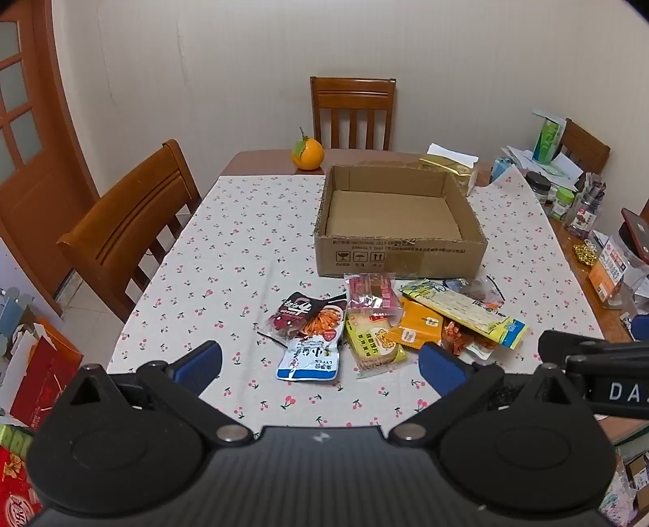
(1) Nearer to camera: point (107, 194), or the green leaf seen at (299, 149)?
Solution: That's point (107, 194).
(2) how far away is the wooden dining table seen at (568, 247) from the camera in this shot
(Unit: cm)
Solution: Somewhere near 50.7 centimeters.
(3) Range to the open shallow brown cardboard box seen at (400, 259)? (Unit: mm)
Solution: 424 millimeters.
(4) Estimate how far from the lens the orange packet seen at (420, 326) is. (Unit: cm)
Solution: Roughly 35.4 centimeters.
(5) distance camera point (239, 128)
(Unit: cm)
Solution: Close to 142.0 centimeters.
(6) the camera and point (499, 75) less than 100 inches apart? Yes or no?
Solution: yes
